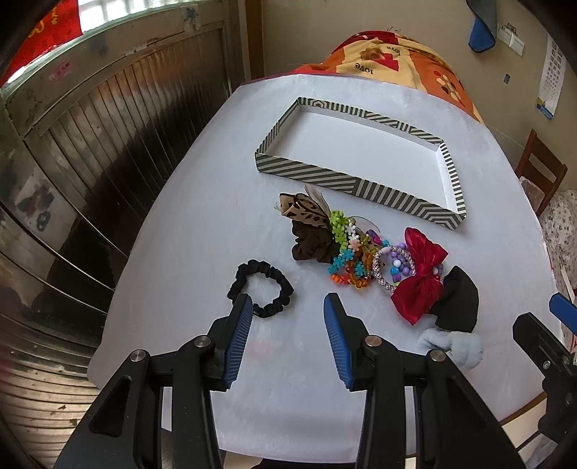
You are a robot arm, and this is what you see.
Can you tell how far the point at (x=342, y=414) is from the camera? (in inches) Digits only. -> 6.6
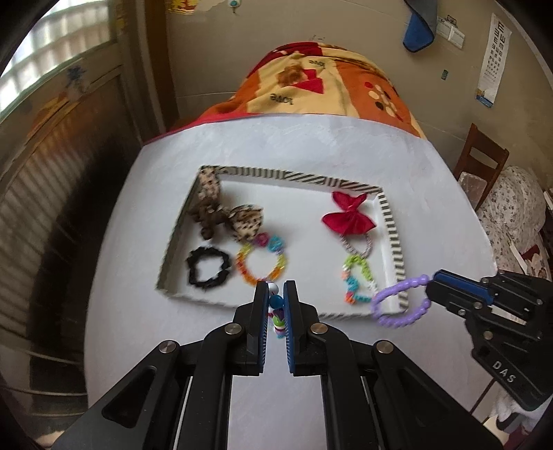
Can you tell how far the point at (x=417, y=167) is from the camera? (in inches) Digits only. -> 17.0
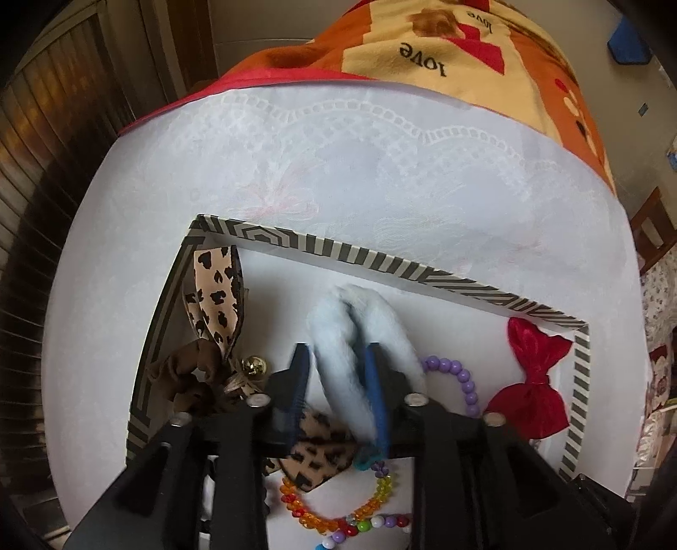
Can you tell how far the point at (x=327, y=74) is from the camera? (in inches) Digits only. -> 6.6
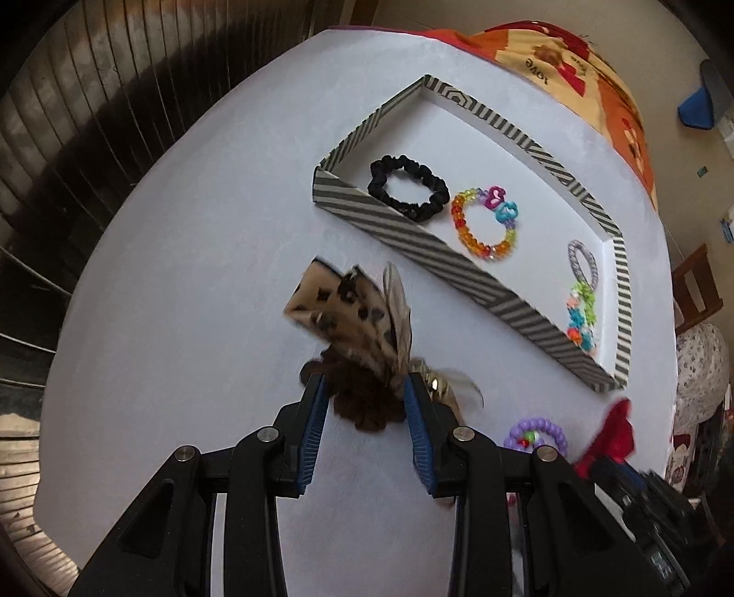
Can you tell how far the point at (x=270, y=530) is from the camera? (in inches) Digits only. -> 1.8
